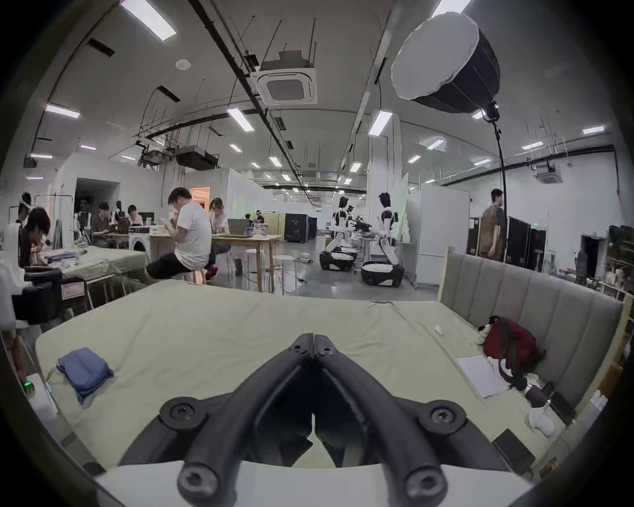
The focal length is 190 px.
Input: Is it point x=453, y=140 or point x=244, y=118 that's farther from the camera?
Output: point x=453, y=140
Input: Is it point x=235, y=220 or point x=472, y=173 that's farther from the camera?
Output: point x=472, y=173
Input: Is it point x=197, y=253 or point x=476, y=246 that's farther from the camera?
Output: point x=476, y=246
Input: Compute the depth of point x=343, y=114 in camera coordinates. Spell it out.
Output: eighteen feet
Input: Not the pixel distance, the real one: how far is point x=197, y=253 from point x=244, y=118? Spell it out.
Output: twelve feet
